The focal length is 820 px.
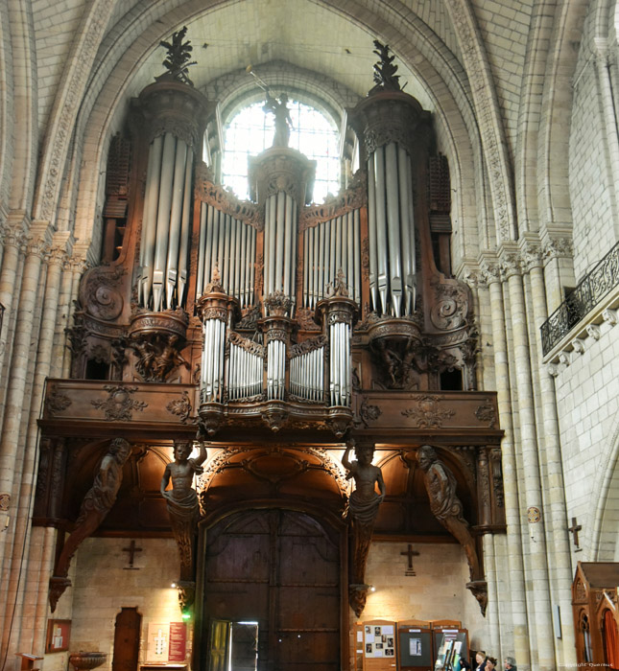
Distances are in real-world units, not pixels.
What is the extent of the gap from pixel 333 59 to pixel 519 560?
1380cm

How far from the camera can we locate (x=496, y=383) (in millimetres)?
15672

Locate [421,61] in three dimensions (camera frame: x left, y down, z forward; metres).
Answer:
(-2.61, -6.38, 19.16)

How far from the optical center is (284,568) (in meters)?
17.5

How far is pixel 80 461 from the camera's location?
48.8ft

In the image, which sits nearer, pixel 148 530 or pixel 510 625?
pixel 510 625

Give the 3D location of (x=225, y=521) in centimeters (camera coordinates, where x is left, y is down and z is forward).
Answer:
(182, 402, 1773)

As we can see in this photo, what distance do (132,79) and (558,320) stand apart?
35.6 ft

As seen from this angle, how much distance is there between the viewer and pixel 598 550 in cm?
1259

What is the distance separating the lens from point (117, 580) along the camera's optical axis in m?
16.8

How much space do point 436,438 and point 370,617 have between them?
14.4 ft

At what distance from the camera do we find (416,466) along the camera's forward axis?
644 inches

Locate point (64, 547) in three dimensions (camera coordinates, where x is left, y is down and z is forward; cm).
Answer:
(426, 370, 1432)

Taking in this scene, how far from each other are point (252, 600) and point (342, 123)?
12.3m

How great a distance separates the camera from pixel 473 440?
15234mm

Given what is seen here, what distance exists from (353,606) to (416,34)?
12806 mm

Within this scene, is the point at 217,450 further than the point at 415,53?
No

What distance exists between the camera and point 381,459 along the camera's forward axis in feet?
52.9

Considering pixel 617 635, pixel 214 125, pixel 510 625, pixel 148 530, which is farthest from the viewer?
pixel 214 125

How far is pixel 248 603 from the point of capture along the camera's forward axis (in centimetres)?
1719

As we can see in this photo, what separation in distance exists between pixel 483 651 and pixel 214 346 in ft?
24.4

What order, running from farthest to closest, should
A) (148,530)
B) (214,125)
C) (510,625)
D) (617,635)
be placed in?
(214,125) > (148,530) > (510,625) > (617,635)

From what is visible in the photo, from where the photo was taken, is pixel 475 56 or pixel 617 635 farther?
pixel 475 56
